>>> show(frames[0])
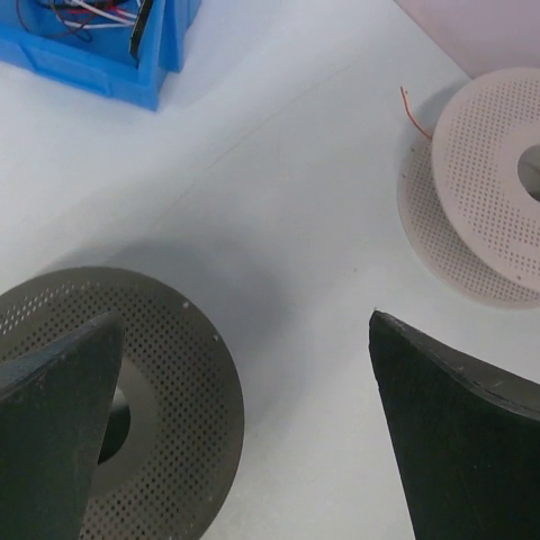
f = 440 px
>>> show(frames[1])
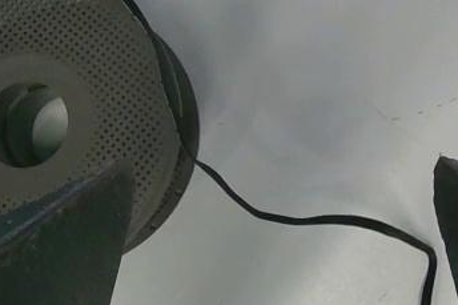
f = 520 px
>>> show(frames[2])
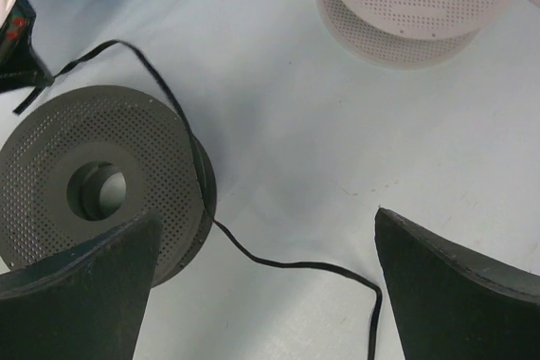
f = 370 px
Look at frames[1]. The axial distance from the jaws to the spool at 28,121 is 5.8 inches.
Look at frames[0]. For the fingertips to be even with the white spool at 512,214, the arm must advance 6.6 inches.
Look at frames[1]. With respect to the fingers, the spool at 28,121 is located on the left.
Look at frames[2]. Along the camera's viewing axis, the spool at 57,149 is 13.3 inches out.
